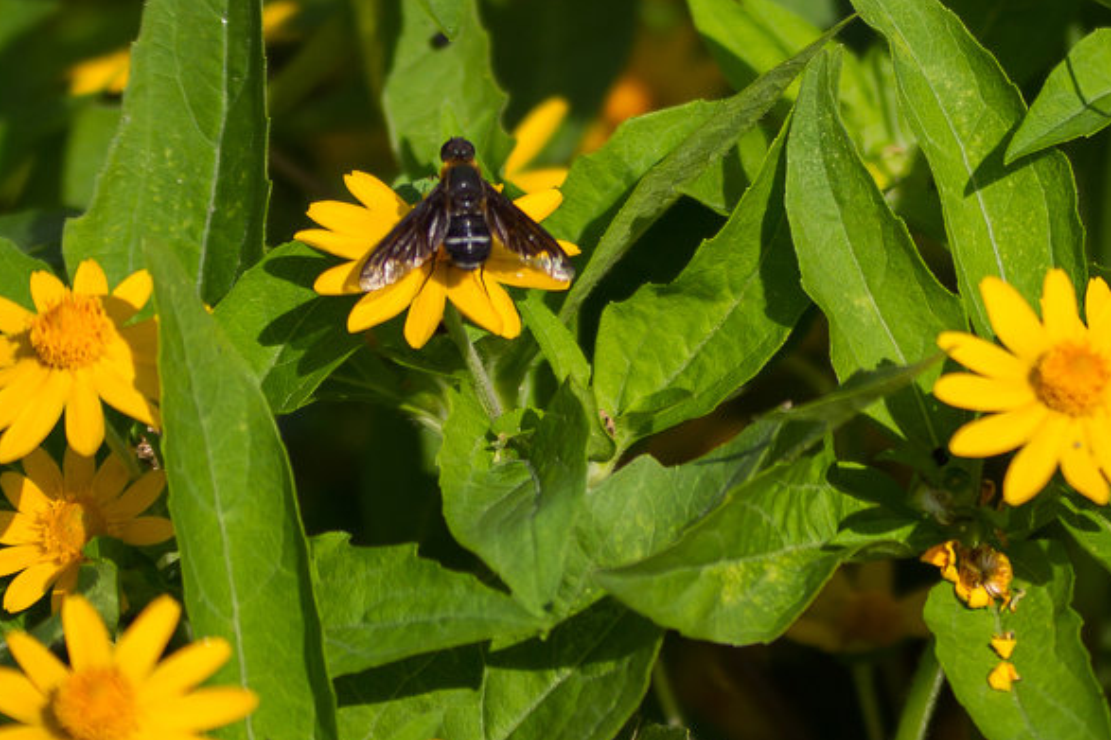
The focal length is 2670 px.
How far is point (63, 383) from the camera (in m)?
0.243
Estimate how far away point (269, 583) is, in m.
0.231
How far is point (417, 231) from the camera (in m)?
0.240
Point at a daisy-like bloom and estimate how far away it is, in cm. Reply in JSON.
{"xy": [105, 723], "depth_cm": 21.8}
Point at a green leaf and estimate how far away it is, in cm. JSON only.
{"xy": [241, 527], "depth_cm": 23.0}
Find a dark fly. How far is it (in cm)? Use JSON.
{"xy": [460, 228], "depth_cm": 23.9}
